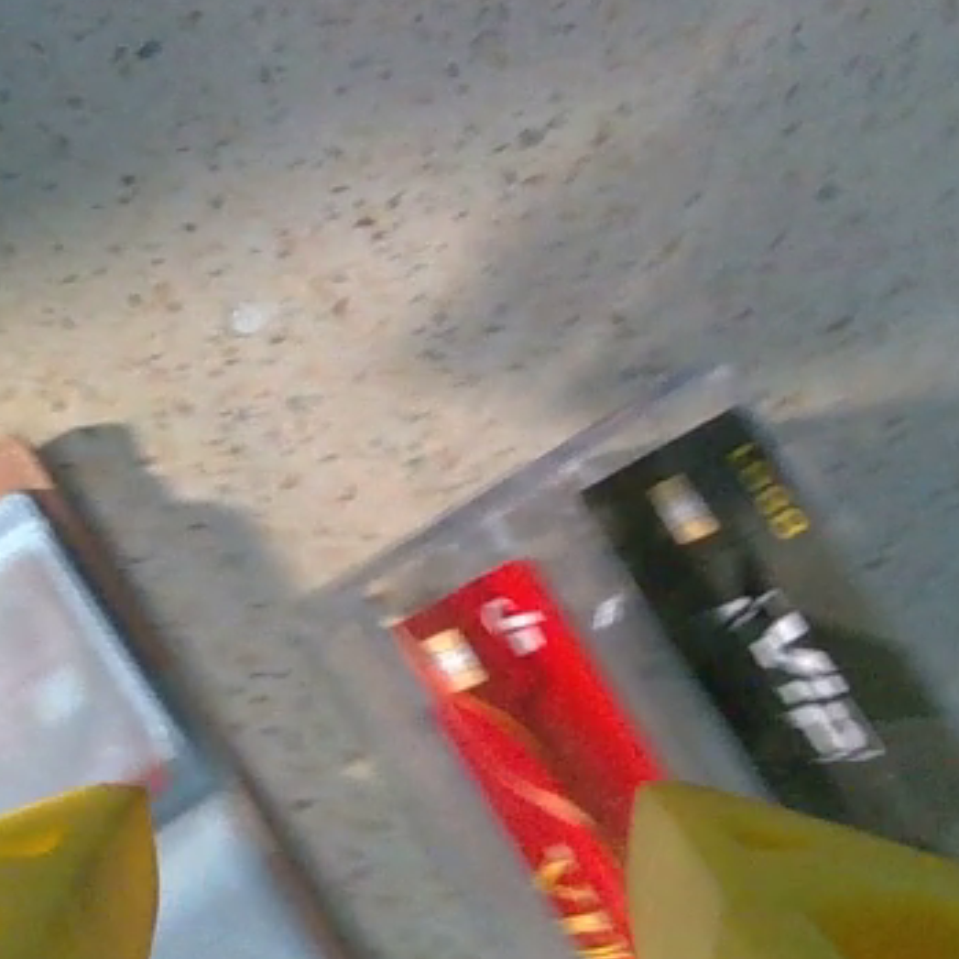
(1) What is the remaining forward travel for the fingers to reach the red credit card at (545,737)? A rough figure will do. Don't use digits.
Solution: seven centimetres
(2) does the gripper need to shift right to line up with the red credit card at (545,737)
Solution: yes
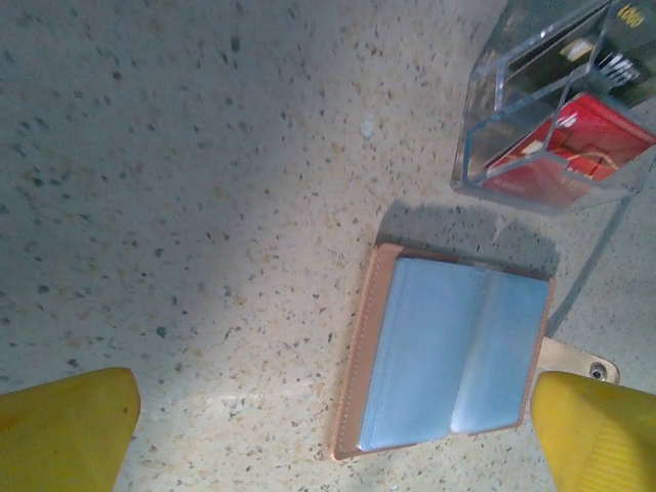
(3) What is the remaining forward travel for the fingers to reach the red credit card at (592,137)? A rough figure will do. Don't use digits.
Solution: thirteen centimetres
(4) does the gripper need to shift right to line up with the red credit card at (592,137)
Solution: yes
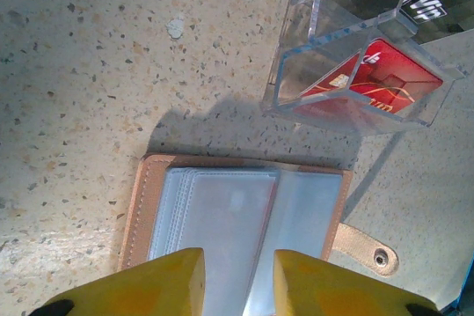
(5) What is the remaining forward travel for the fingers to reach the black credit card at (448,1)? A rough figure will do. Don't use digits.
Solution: eleven centimetres
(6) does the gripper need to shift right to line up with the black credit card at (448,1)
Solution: yes
